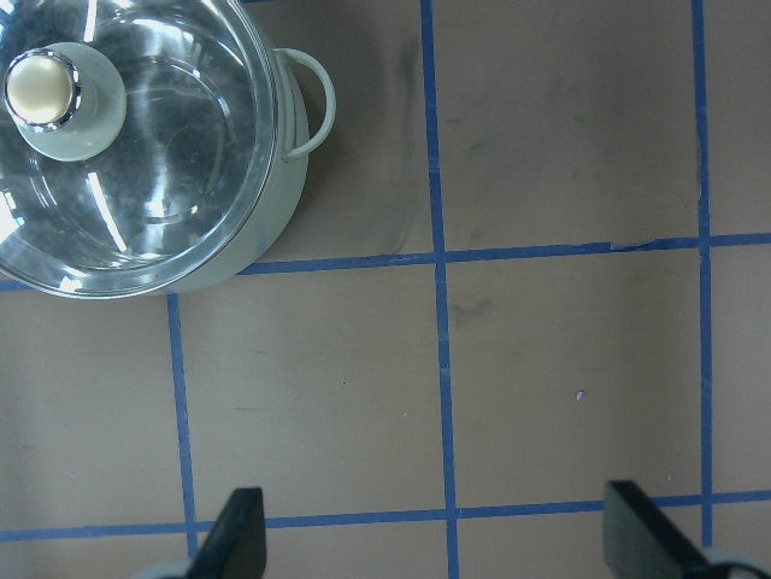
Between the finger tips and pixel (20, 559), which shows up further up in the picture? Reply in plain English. The finger tips are further up in the picture.
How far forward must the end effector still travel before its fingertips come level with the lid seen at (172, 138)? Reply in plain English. Counting only the direction the gripper points, the lid seen at (172, 138) is ahead of the jaw tips by 23.0 centimetres.
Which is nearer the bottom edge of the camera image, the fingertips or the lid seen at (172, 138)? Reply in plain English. The fingertips are nearer the bottom of the camera image than the lid seen at (172, 138).
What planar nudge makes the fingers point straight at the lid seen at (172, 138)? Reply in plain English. For the TCP to aim directly at the lid seen at (172, 138), the required in-plane correction is 15.8 centimetres to the left and 14.0 centimetres up.
